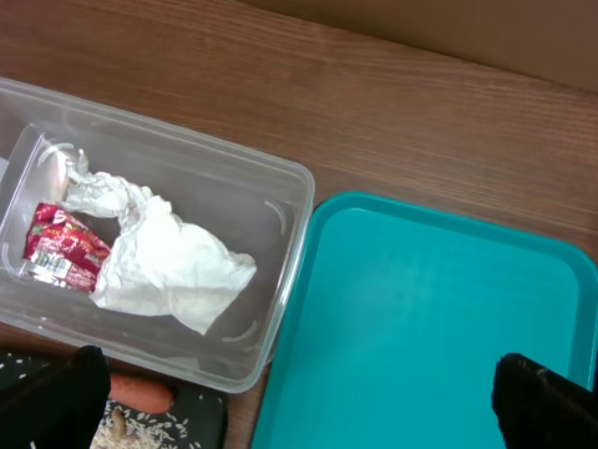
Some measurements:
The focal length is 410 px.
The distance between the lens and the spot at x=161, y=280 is 0.37 meters.
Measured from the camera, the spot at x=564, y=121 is 0.45 meters away.
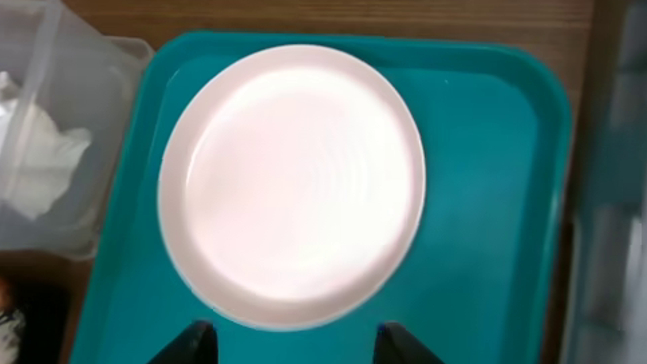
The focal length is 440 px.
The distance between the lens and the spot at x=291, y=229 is 0.29 meters.
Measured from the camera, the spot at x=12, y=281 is 0.36 meters away.
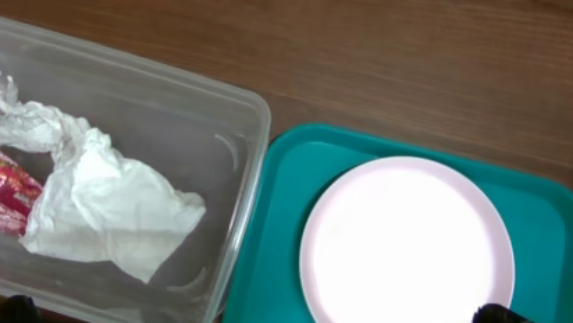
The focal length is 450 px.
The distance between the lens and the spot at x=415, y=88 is 0.45 meters.
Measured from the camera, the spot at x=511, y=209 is 0.43 meters away.
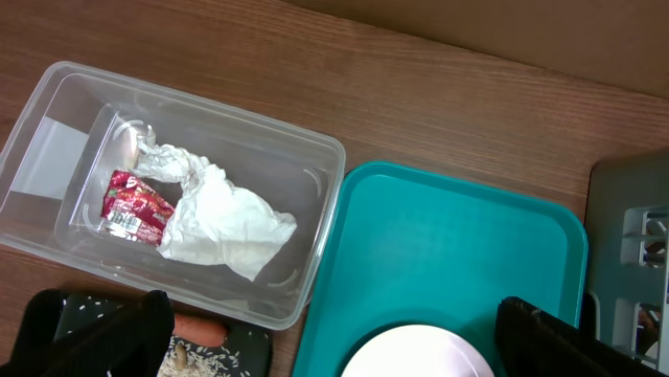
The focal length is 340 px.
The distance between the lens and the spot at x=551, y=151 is 0.44 meters.
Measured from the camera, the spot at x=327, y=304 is 0.40 meters away.
